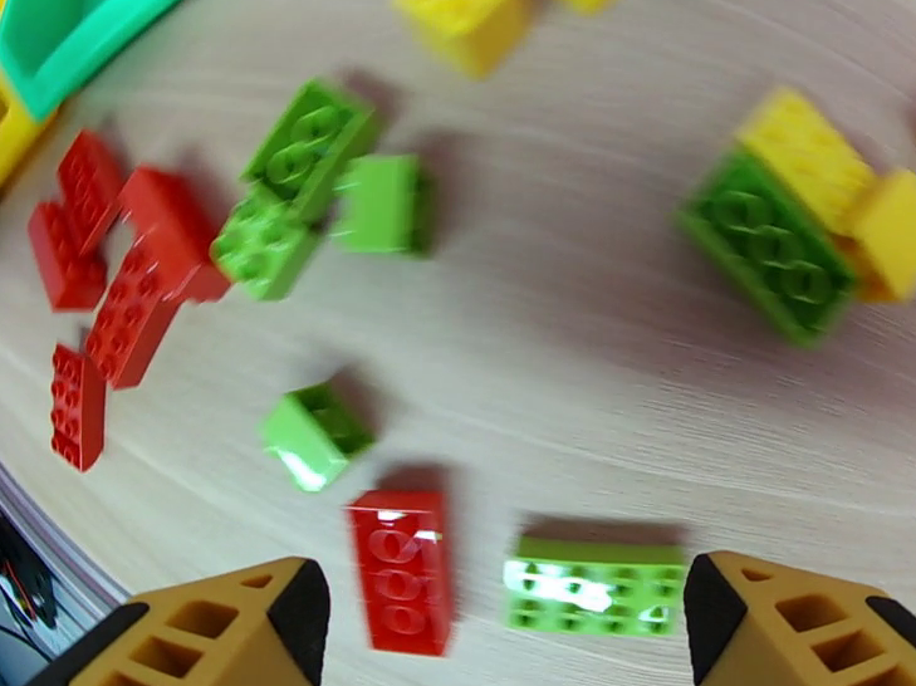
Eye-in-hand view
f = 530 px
(1) To line the hand up with the yellow brick @ (x=470, y=6), how far left or right, and how far up or down?
Solution: 1 centimetre to the left; 11 centimetres up
(2) How far must I push the gripper forward so the fingertips line up with the yellow brick @ (x=470, y=6)?
Solution: approx. 12 centimetres
